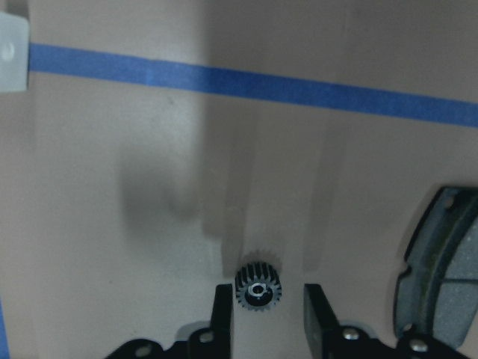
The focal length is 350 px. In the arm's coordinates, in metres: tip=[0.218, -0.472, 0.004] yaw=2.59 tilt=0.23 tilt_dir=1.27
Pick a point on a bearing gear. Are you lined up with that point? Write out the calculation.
Bearing gear: pixel (258, 288)
Going straight down, the gripper lands at: (267, 301)
Offset right in the picture ≈ -0.004 m
Offset up in the picture ≈ 0.005 m
Picture right, in the arm's axes = (cos(yaw), sin(yaw)) = (cos(2.59), sin(2.59)) = (-0.852, 0.524)
Picture up, in the arm's axes = (-sin(yaw), cos(yaw)) = (-0.524, -0.852)
Move = offset right × picture right + offset up × picture up = -0.004 × (-0.852, 0.524) + 0.005 × (-0.524, -0.852) = (0.001, -0.006) m
Target = tip + move = (0.218, -0.472) + (0.001, -0.006) = (0.219, -0.478) m
Distance to move = √(0.001² + (-0.006)²) = 0.006 m
Lined up (within 0.02 m)? 0.006 < 0.02, so yes
